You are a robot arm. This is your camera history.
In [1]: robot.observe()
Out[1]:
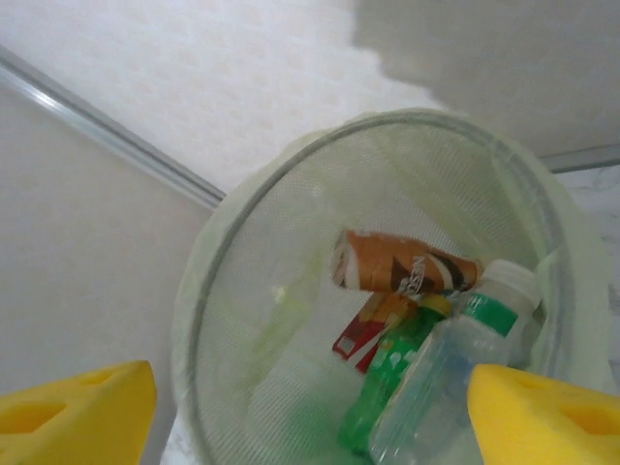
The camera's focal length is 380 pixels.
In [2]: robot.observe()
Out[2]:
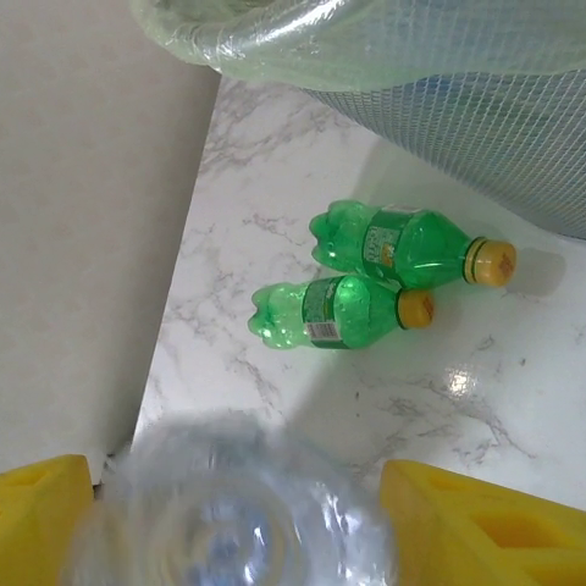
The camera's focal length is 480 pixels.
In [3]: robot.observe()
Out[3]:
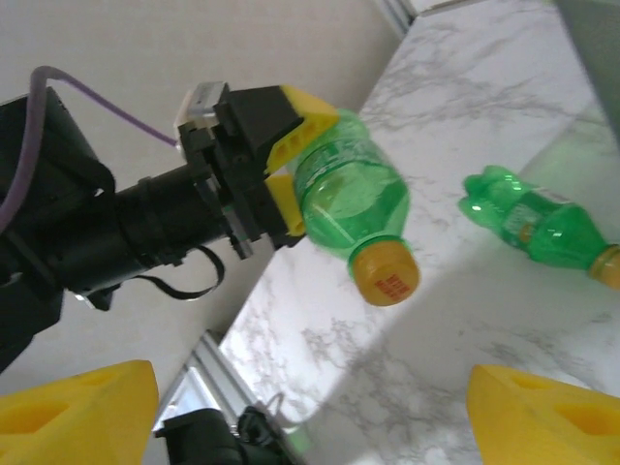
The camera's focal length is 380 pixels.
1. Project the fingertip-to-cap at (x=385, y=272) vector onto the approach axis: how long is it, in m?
0.079
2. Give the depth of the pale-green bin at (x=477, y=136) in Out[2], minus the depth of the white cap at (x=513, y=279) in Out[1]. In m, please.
-0.087
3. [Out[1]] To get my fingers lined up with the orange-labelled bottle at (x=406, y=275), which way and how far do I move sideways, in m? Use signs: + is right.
0.085
